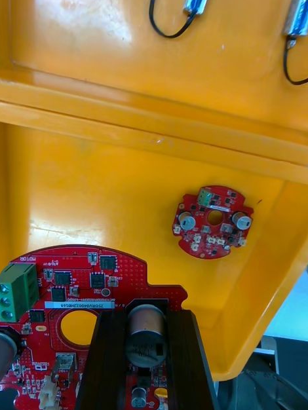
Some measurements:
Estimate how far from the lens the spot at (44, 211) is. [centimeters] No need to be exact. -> approx. 30 cm
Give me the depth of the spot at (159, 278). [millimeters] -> approx. 349 mm
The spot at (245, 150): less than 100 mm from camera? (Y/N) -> N
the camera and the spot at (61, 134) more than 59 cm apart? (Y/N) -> N
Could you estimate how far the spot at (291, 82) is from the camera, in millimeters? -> approx. 229 mm
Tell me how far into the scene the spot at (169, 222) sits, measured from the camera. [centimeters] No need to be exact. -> approx. 31 cm
